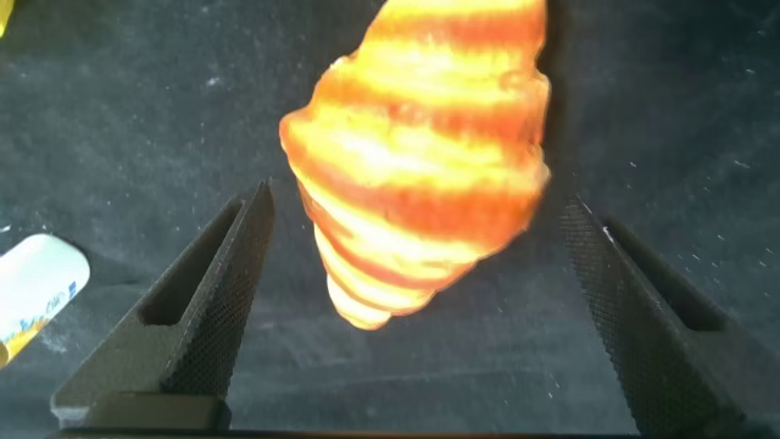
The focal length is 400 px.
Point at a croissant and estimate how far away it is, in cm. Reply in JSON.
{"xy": [419, 154], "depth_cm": 9.9}
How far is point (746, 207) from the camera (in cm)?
14.1
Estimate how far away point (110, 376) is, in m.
0.068
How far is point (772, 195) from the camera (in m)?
0.138
